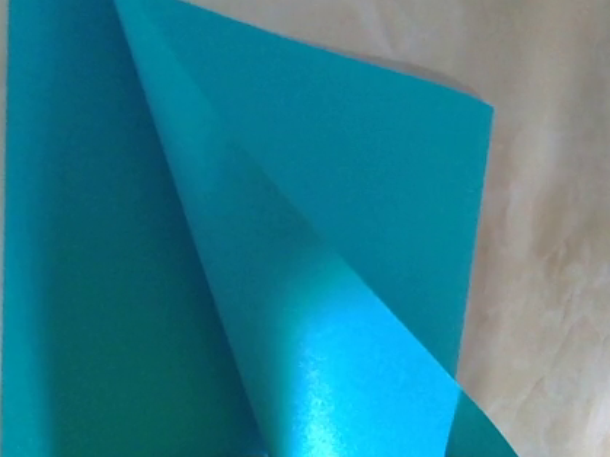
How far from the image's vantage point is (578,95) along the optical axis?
16.8 centimetres

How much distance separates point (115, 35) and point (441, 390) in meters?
0.065

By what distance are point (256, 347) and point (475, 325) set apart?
7.6 centimetres

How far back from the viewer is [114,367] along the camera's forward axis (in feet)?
0.248

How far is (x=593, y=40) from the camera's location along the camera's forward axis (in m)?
0.171

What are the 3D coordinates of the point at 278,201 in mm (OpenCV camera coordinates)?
(-3, -4, 80)

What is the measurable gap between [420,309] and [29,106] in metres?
0.081

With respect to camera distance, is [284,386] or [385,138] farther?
[385,138]

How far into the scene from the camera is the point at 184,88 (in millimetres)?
75

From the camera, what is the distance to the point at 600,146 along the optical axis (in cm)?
18.4

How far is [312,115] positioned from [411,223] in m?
0.033

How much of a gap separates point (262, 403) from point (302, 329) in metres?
0.014

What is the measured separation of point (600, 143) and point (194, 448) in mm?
163

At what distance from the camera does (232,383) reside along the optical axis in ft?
0.284

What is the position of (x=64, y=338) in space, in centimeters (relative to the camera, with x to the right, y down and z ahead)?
(-2.9, 1.4, 7.2)

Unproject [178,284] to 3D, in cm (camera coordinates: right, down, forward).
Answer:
(-1.7, 0.8, 8.1)

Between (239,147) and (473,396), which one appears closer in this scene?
(239,147)

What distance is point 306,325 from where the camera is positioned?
3.25 inches

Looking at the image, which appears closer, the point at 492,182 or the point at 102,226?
the point at 102,226

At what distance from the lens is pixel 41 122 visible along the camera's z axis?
0.068 meters

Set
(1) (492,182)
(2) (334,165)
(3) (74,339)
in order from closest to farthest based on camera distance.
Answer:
(3) (74,339)
(2) (334,165)
(1) (492,182)

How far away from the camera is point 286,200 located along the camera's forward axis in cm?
8.0

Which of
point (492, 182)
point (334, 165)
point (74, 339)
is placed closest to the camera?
point (74, 339)
